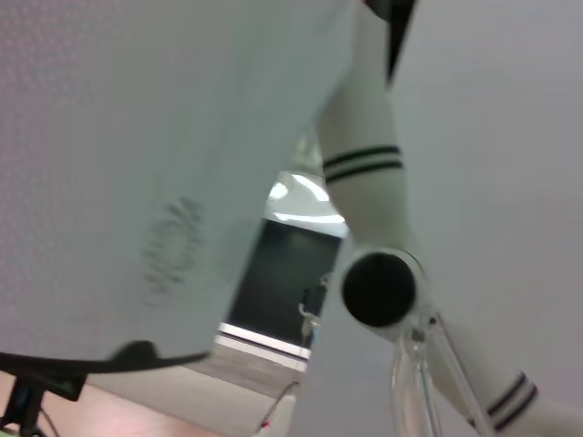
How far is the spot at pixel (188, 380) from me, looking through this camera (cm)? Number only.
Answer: 442.7
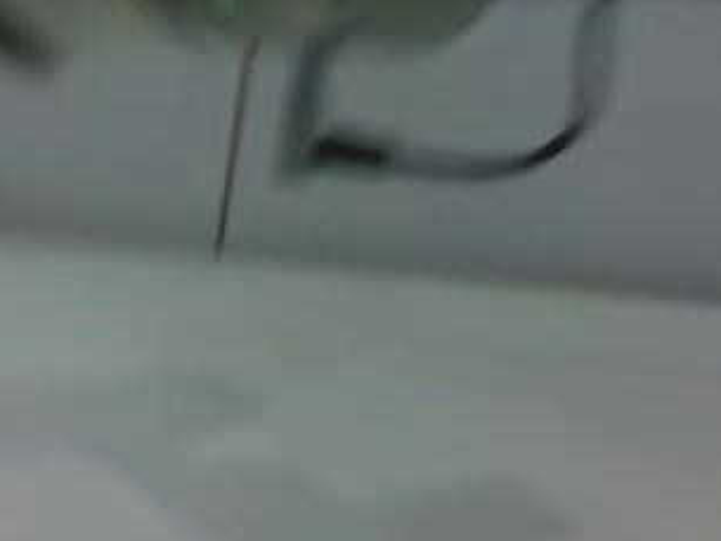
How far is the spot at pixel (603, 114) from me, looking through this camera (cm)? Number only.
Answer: 76.8
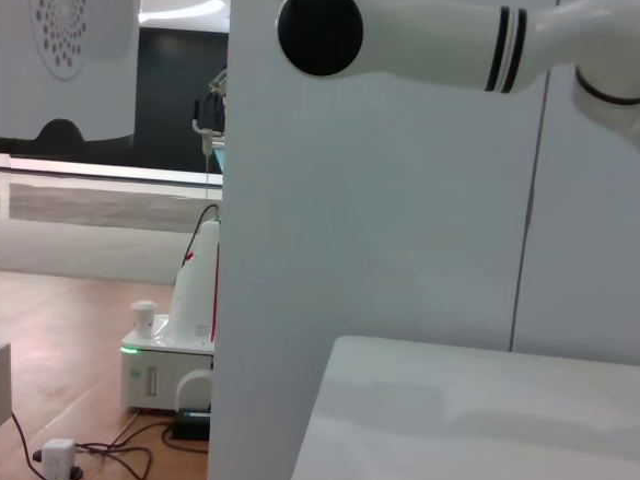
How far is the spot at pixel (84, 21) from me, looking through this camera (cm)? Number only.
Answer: 25.6
